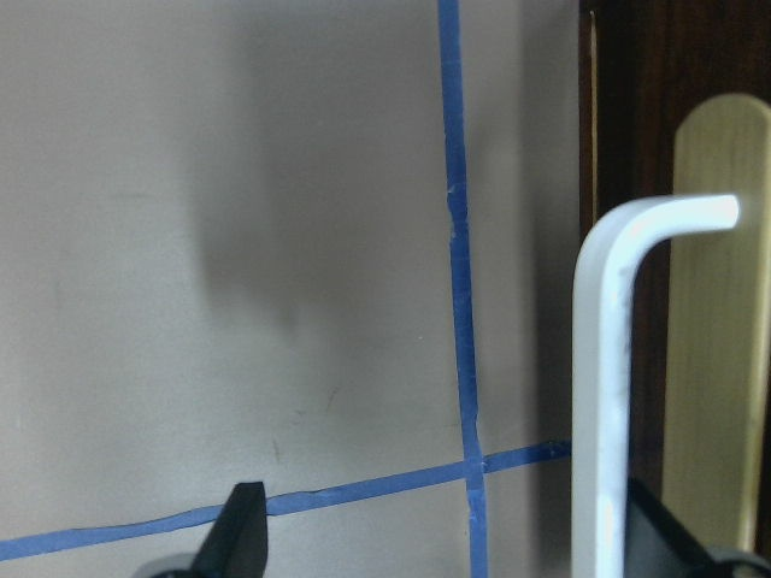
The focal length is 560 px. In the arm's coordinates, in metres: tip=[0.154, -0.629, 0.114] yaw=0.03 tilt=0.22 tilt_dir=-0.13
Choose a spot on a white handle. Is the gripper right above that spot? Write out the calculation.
White handle: at (614, 249)
Going straight down, the gripper lands at: (363, 373)
Gap right in the picture ≈ 0.050 m
Gap up in the picture ≈ 0.068 m
Picture right, in the arm's axes = (cos(yaw), sin(yaw)) = (cos(0.03), sin(0.03)) = (1.000, 0.030)
Picture up, in the arm's axes = (-sin(yaw), cos(yaw)) = (-0.030, 1.000)
Move = gap right × picture right + gap up × picture up = 0.050 × (1.000, 0.030) + 0.068 × (-0.030, 1.000) = (0.048, 0.070) m
New position = tip + move = (0.154, -0.629) + (0.048, 0.070) = (0.202, -0.559) m
Length of the move = √(0.048² + 0.070²) = 0.085 m
Lined up (within 0.02 m)? 0.085 ≥ 0.02, so no
